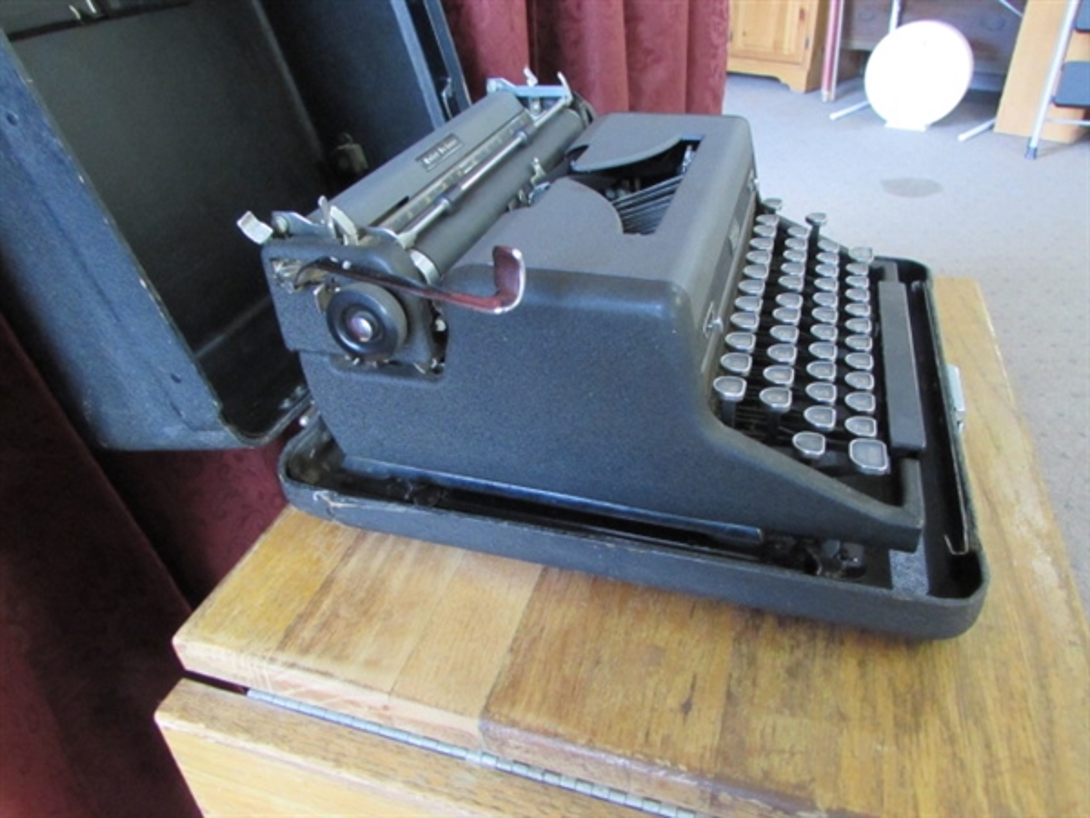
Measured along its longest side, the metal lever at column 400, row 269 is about 4.1 inches.
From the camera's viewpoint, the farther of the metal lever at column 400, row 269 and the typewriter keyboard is the typewriter keyboard.
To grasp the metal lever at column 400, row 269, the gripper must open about 0.7 inches.
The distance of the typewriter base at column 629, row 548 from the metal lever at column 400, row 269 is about 5.8 inches.
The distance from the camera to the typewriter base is 17.9 inches.
